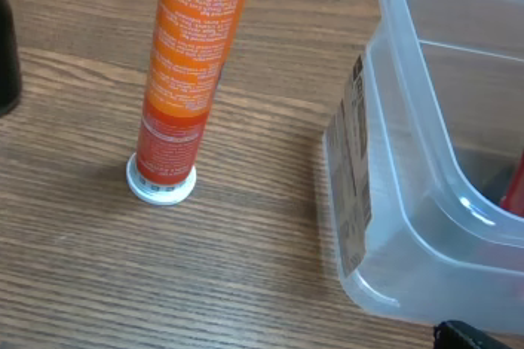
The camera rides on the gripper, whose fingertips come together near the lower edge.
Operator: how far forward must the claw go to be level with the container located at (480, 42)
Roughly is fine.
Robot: 6 inches from the fingertips.
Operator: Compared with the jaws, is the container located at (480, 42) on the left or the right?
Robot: I'm going with right.
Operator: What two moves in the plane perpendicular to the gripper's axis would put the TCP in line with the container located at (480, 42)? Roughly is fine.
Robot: You'd move 5 inches right and 1 inch up.
